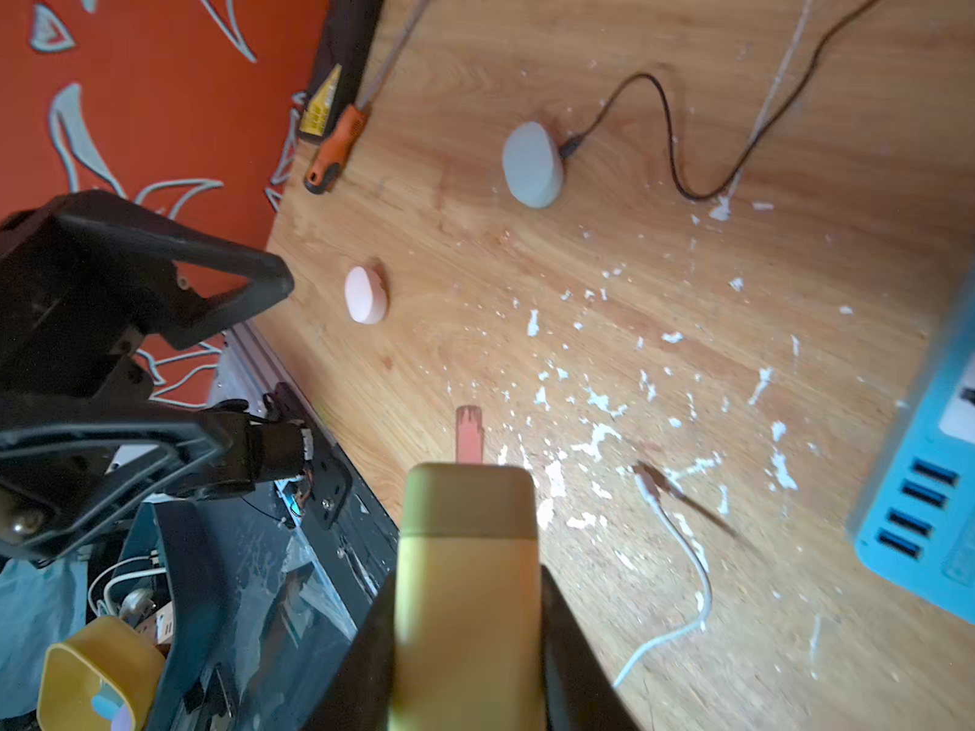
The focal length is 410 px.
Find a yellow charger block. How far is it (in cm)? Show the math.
Pixel: (466, 681)
Opposite edges: (396, 597), (540, 597)
Size in the image = 540 - 396 = 144 px
Actual size ≈ 2.6 cm
Distance = focal length · actual size / size in the image = 410 · 2.6 / 144 = 7.4 cm
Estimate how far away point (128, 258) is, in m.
0.152
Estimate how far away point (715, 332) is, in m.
0.246
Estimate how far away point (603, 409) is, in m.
0.285
